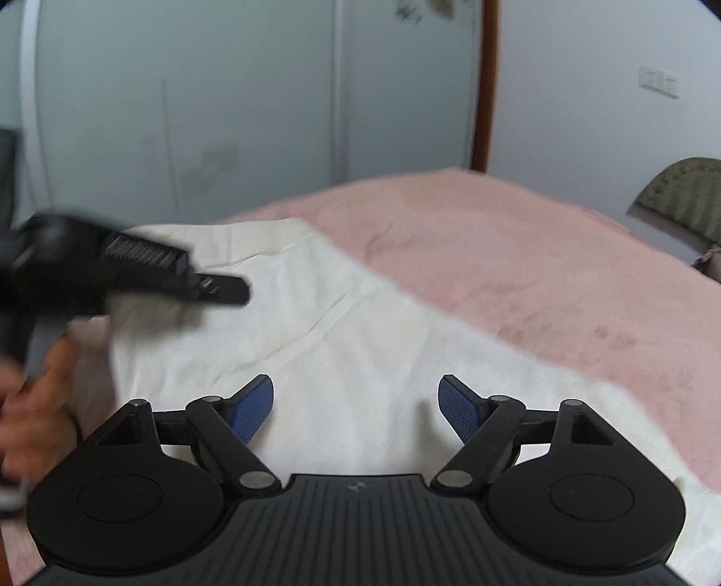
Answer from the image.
How far is point x=482, y=86 beyond point x=577, y=276 as seen from the camera? Tell me briefly. Roughly 92.2cm farther from the camera.
How far apart, point to point, are point x=494, y=445 and point x=435, y=168? Tell me briefly. Somewhere around 146.4cm.
Along the viewing direction, how far away is point x=494, y=445? Tell me briefly. 7.0cm from the camera.
How far does the camera sit from point x=294, y=176? Tell me briefly. Somewhere near 92.3cm.
From the camera, how far is point x=435, y=168? Answer in a sentence. Its depth is about 136.1cm.
Is it point x=199, y=65 or point x=398, y=103 that's closer to the camera? Tell me briefly. Looks like point x=199, y=65.
Based on this photo, what's the distance between point x=577, y=276 and point x=199, y=65? Answer in a sentence. I'd say 85.5cm.
